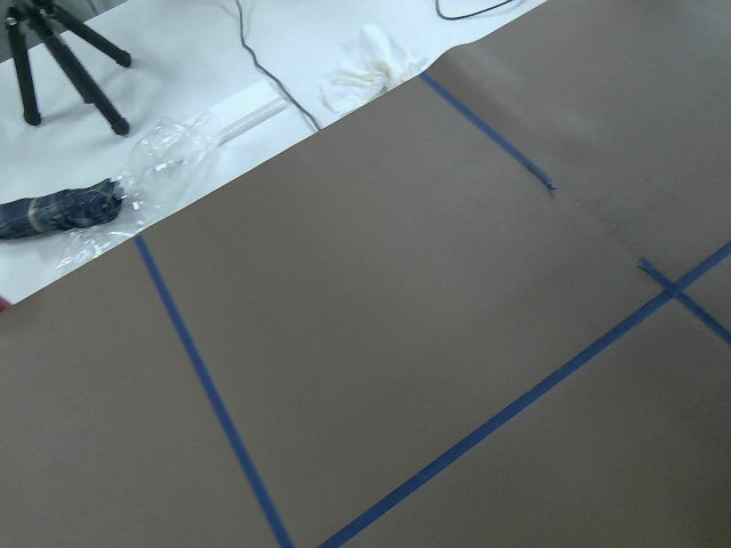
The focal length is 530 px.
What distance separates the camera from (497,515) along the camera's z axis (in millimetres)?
413

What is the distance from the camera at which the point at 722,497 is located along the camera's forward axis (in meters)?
0.398

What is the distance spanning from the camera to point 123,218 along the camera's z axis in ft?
2.402

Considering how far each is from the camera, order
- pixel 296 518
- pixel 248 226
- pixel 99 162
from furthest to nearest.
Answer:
pixel 99 162 → pixel 248 226 → pixel 296 518

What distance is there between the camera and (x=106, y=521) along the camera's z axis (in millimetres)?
449

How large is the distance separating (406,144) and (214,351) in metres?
0.316

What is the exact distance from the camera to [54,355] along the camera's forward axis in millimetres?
540

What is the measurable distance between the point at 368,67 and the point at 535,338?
0.633 meters

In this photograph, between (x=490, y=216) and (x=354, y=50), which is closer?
(x=490, y=216)

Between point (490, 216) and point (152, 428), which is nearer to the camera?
point (152, 428)

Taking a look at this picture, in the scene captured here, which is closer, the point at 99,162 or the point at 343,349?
the point at 343,349

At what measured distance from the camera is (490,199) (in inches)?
22.24

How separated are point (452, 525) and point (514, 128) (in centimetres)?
42.6

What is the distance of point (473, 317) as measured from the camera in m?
0.499

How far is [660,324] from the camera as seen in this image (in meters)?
0.472

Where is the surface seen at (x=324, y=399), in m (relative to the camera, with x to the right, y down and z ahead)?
(-0.037, 0.110, 0.479)

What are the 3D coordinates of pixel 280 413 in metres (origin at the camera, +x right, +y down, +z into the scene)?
(-0.077, 0.123, 0.478)

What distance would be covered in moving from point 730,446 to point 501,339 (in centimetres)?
19.3

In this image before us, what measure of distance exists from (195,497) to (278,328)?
165mm

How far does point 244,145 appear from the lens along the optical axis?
0.832 m

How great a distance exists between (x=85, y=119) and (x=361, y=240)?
702 mm

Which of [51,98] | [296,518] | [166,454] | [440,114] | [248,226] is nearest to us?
[296,518]

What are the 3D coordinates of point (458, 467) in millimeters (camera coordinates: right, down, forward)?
(76, 156, 435)
